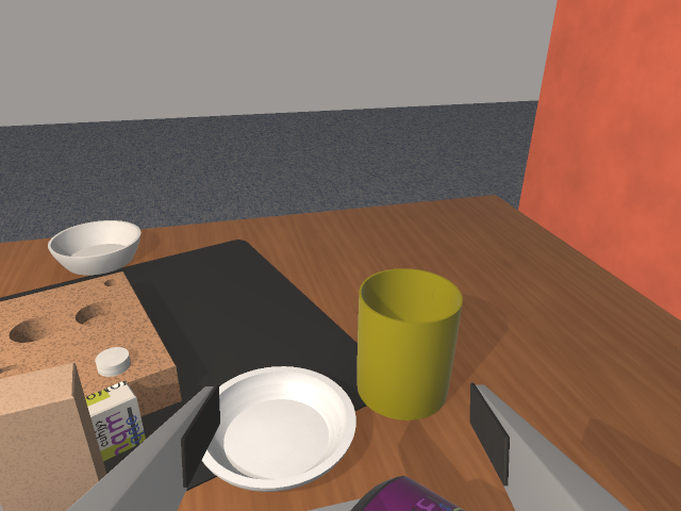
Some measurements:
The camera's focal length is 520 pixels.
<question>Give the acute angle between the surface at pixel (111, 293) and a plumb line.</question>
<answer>90 deg</answer>
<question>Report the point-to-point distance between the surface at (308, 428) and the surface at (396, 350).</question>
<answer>7 cm</answer>
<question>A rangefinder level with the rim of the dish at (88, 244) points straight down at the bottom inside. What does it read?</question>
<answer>2 cm</answer>
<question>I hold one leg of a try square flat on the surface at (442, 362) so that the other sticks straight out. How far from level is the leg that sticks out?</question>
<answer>1 deg</answer>
